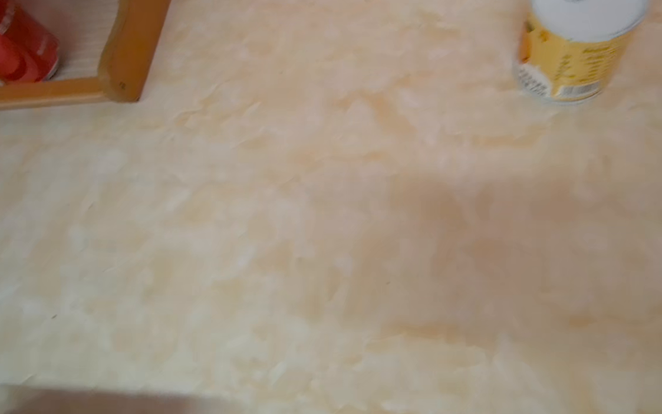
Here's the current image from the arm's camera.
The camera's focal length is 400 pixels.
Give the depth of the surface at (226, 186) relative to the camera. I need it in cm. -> The surface at (226, 186) sits about 33.5cm away.
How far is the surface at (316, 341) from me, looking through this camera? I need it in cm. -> I'd estimate 26.4cm.
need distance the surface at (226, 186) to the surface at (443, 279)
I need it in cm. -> approx 18.7cm
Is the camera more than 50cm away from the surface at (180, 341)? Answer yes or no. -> no
